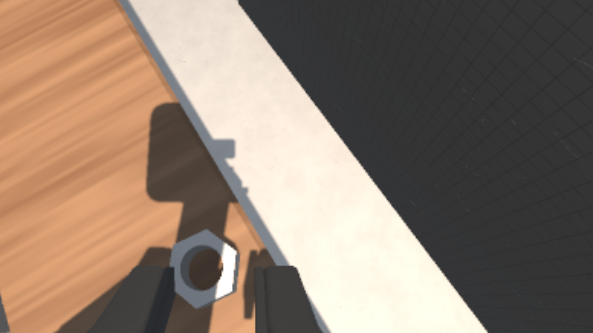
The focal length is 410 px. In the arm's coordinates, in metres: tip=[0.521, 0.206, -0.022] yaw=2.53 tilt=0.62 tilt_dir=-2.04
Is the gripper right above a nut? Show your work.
Nut: pixel (184, 261)
Where the gripper would land if lowered vertically: (218, 281)
Error right in the image ≈ -0.011 m
Error up in the image ≈ 0.006 m
Image right, in the arm's axes = (cos(yaw), sin(yaw)) = (cos(2.53), sin(2.53)) = (-0.819, 0.574)
Image up, in the arm's axes = (-sin(yaw), cos(yaw)) = (-0.574, -0.819)
Move = error right × image right + error up × image up = -0.011 × (-0.819, 0.574) + 0.006 × (-0.574, -0.819) = (0.006, -0.011) m
New position = tip + move = (0.521, 0.206) + (0.006, -0.011) = (0.527, 0.195) m
Length of the move = √(0.006² + (-0.011)²) = 0.013 m
Lined up (within 0.02 m)? 0.013 < 0.02, so yes
